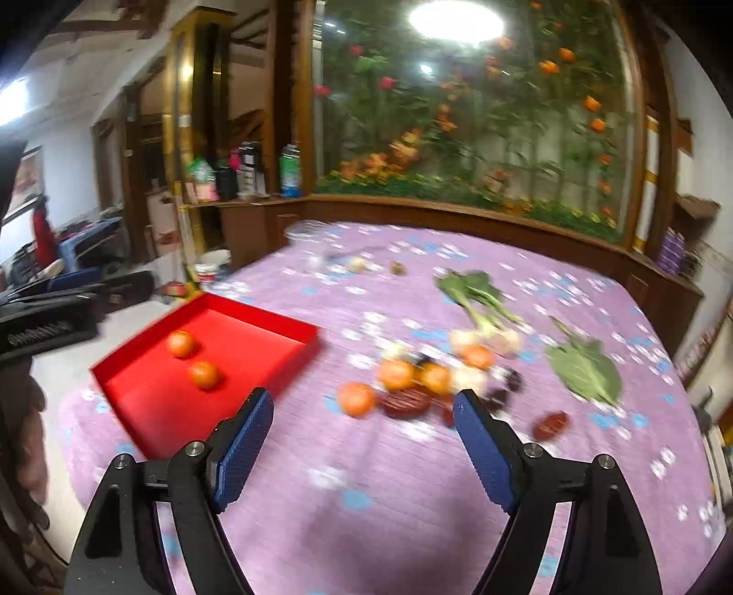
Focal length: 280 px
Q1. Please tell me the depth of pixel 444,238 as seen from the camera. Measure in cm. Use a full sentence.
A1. From the viewpoint of this photo, pixel 444,238 is 67.6 centimetres away.

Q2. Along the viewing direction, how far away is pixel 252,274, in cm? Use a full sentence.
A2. The z-distance from the camera to pixel 252,274 is 51.6 centimetres.

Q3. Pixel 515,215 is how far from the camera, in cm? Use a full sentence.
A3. Pixel 515,215 has a depth from the camera of 115.0 centimetres.

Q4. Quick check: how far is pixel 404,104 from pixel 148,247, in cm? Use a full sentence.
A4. Taking depth into account, pixel 404,104 and pixel 148,247 are 349.2 centimetres apart.

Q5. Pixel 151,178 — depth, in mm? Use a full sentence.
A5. The z-distance from the camera to pixel 151,178 is 3287 millimetres.

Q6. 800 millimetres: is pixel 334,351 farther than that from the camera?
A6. nope

